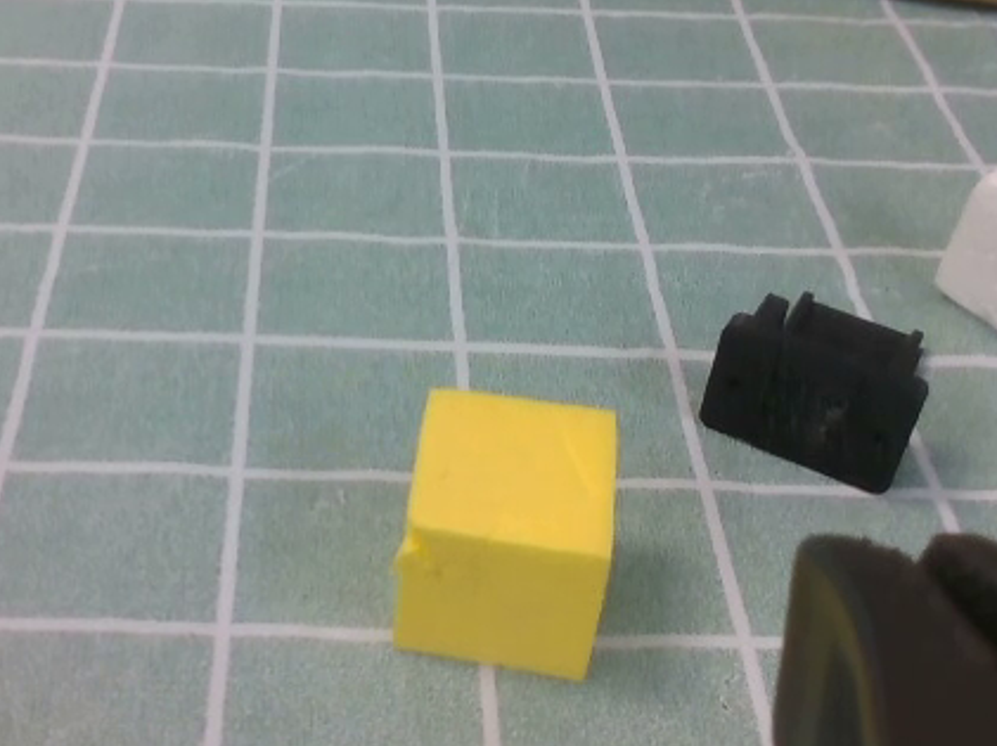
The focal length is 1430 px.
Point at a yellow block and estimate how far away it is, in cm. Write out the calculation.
Position in the image: (507, 529)
Edge pixels: (486, 663), (533, 400)
Size in the image = sqrt((533 - 486)**2 + (663 - 400)**2) = 267 px
Real size ~ 4.8 cm
Distance = focal length * real size / size in the image = 1430 * 4.8 / 267 = 25.7 cm
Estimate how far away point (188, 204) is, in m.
0.366
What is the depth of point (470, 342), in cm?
32.9
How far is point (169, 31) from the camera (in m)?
0.433
